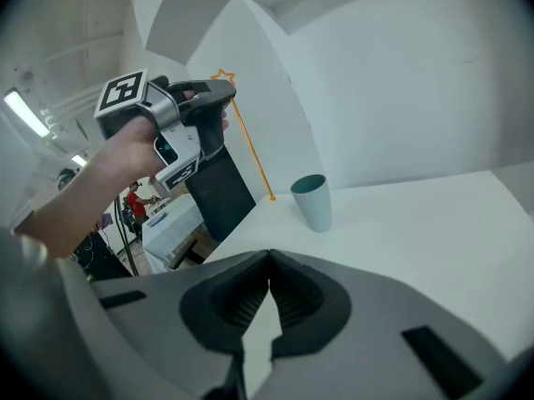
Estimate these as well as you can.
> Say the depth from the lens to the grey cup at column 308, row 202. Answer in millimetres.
272 mm
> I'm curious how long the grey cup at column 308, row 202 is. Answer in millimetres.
131 mm
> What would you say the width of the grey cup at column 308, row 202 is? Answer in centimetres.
6.5 cm
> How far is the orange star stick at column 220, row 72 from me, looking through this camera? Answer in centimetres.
41.6 cm
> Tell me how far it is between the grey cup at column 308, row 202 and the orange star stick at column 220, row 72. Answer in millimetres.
526 mm
